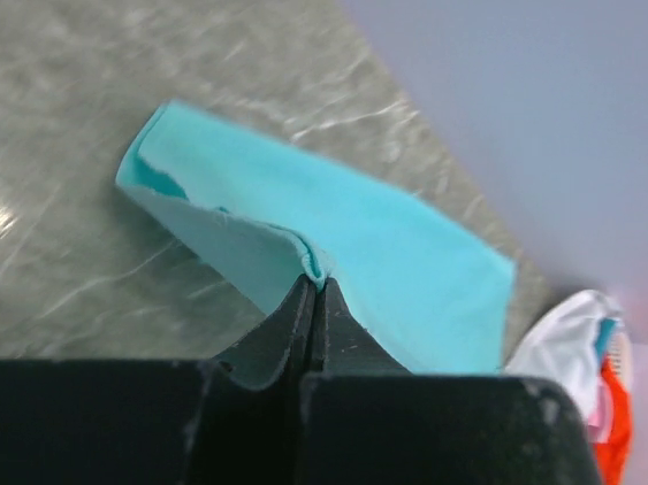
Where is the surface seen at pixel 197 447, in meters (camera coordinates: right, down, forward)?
(-0.010, 0.016, 0.036)

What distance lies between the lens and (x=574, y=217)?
61.2 centimetres

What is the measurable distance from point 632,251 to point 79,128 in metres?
0.685

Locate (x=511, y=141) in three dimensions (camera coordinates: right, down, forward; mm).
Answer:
(229, -123, 539)

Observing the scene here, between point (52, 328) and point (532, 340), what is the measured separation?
0.676 metres

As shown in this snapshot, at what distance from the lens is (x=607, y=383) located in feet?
2.406

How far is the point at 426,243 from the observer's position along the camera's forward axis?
549 mm

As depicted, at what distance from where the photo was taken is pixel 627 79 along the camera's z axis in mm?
403

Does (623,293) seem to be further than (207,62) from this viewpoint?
Yes

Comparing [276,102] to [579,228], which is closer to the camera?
[276,102]

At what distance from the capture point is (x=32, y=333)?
0.970ft

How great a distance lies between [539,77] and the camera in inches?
17.48

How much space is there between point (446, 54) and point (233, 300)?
13.17 inches

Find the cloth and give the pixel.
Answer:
(351, 243)

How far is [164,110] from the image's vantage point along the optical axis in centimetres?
34.9

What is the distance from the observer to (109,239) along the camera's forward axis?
326mm

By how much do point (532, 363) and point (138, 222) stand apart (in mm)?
615

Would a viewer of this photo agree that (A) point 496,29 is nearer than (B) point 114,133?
No
